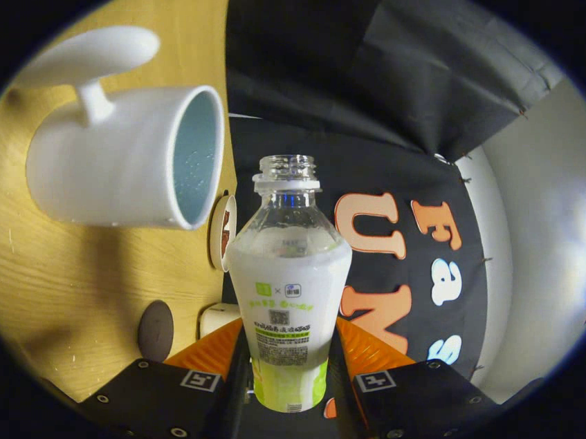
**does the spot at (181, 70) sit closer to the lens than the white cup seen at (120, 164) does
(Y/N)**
N

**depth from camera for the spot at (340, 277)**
8.8 centimetres.

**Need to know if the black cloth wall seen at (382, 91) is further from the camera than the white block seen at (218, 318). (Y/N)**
Y

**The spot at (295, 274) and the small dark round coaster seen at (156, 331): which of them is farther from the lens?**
The small dark round coaster seen at (156, 331) is more distant.

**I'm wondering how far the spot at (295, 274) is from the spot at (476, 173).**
Around 231.9 centimetres.

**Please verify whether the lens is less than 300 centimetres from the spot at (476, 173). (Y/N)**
Y

